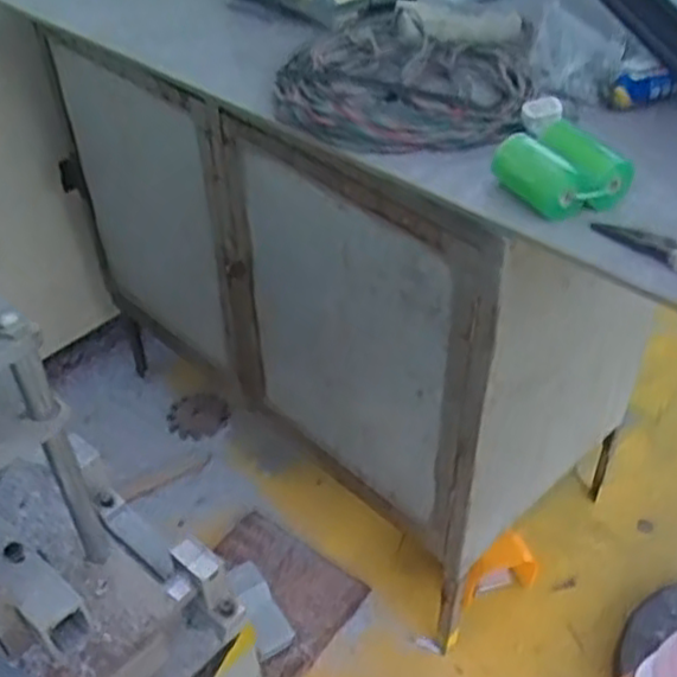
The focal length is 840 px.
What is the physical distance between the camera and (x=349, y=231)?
112.0 cm

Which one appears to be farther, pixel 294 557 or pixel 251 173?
pixel 294 557

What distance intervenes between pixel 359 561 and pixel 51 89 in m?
1.149

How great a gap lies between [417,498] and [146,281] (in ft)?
2.450

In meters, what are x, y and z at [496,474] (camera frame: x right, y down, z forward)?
(0.273, 0.236, 1.438)

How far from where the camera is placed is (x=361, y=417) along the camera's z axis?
136.5cm

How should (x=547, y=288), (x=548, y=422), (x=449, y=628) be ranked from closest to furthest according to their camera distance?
(x=547, y=288), (x=548, y=422), (x=449, y=628)

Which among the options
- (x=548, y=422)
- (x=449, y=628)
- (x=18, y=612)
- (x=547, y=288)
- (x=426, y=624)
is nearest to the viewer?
(x=18, y=612)

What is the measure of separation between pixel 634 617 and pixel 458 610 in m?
0.368

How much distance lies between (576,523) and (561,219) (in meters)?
1.000

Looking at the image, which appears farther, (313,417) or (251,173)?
(313,417)

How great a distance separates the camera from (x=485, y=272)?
959mm

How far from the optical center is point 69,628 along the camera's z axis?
67.5cm

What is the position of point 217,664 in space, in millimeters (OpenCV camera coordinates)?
(-113, 304, 778)

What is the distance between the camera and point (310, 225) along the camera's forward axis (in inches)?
46.40

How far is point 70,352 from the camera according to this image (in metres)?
2.026

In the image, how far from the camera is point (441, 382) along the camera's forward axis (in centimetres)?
112.2

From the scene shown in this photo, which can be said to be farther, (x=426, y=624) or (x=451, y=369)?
(x=426, y=624)

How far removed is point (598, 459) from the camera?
1.815 m

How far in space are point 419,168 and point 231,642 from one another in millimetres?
546

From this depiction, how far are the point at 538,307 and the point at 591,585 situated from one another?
83.1cm

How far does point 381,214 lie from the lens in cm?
103.6

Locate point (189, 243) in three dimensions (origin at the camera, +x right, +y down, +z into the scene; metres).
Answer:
(-0.262, -0.166, 1.504)
